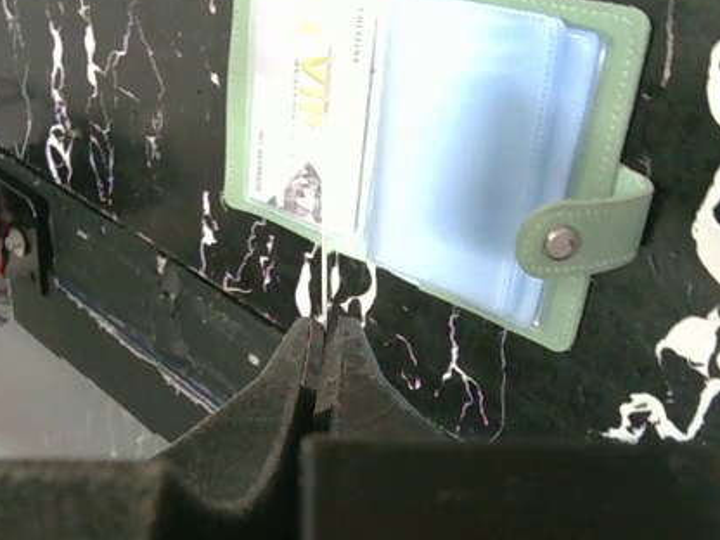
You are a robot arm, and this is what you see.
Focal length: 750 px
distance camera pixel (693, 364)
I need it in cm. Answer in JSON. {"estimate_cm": 21.3}
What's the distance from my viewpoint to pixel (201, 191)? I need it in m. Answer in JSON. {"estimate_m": 0.344}
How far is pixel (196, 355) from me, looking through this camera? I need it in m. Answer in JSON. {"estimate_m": 0.389}
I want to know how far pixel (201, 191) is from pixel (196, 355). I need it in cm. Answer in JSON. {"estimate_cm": 9.3}
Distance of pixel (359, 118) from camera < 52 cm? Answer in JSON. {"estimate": true}
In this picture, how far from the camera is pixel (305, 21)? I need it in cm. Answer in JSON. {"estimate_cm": 26.2}
